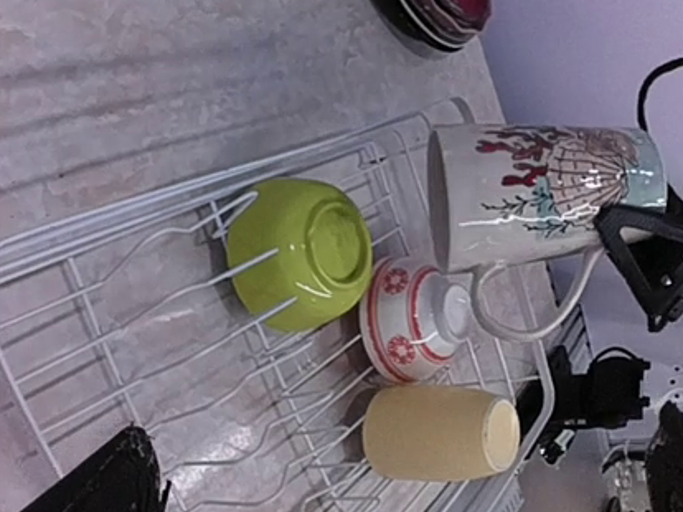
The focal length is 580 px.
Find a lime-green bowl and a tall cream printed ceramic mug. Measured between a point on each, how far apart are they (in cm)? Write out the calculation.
Lime-green bowl: at (306, 220), depth: about 36.9 cm
Tall cream printed ceramic mug: at (518, 194), depth: about 31.9 cm
Difference across the image: about 12.7 cm
Depth difference = 36.9 - 31.9 = 5.0 cm
Straight-line distance = sqrt(difference across the image^2 + depth difference^2) = sqrt(12.7^2 + 5.0^2) = 13.6 cm
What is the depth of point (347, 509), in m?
0.42
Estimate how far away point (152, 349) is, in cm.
33.3
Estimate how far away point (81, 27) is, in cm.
33.7
